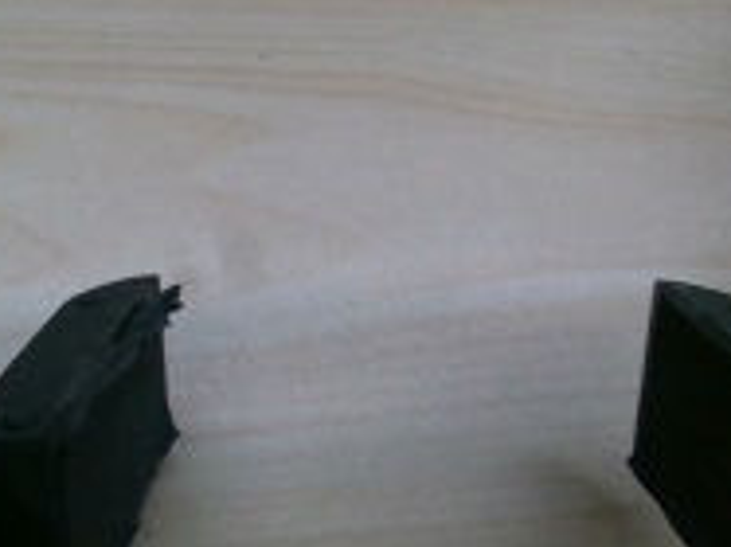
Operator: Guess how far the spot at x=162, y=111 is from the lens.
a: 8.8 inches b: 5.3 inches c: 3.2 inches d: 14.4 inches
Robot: b: 5.3 inches
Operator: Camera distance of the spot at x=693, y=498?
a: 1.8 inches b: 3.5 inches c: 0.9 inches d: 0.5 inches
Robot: b: 3.5 inches
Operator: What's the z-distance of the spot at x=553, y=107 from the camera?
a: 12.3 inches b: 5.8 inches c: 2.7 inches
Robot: b: 5.8 inches
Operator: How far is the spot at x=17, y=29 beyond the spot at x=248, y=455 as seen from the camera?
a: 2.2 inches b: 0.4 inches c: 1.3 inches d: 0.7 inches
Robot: c: 1.3 inches
